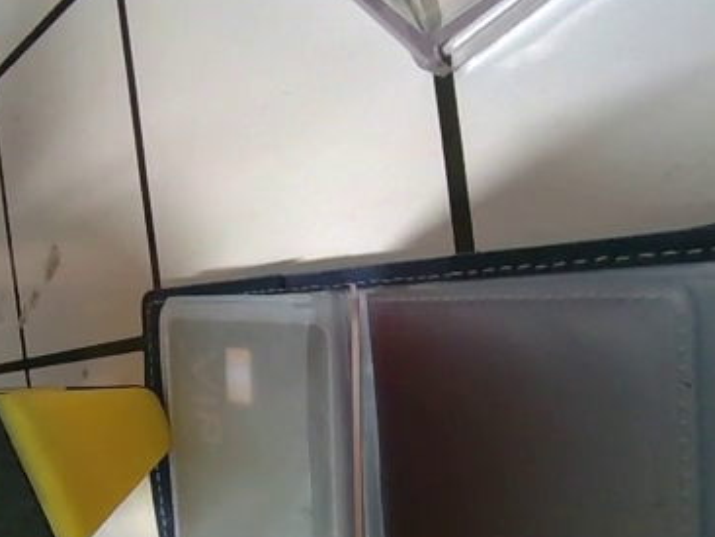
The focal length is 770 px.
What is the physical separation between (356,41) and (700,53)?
62mm

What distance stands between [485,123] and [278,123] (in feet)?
0.17

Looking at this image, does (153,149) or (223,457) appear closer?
(223,457)

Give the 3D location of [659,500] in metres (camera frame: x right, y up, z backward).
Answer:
(0.038, -0.029, -0.095)

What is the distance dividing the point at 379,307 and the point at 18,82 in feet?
0.60

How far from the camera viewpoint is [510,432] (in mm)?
111

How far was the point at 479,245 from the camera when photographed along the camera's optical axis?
12.3cm

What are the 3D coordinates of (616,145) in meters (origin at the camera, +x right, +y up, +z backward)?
(0.035, 0.016, -0.106)

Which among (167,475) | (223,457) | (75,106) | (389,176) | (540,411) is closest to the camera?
(540,411)

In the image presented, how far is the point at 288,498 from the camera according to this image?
145 mm

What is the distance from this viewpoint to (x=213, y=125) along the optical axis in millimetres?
176

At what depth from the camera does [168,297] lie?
176 mm

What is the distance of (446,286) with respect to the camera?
0.12m

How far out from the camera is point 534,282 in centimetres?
11.1

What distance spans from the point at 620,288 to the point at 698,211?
13mm

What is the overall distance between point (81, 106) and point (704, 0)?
17.6cm

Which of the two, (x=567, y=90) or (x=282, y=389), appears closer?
(x=567, y=90)

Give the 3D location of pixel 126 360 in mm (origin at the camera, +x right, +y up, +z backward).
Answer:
(-64, -26, -212)

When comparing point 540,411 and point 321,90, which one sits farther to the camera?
point 321,90

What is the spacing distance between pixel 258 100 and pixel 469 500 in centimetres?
9.2

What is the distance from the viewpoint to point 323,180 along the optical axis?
5.88 inches

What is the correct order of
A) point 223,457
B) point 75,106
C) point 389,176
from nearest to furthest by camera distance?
point 389,176
point 223,457
point 75,106

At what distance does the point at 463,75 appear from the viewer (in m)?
0.12
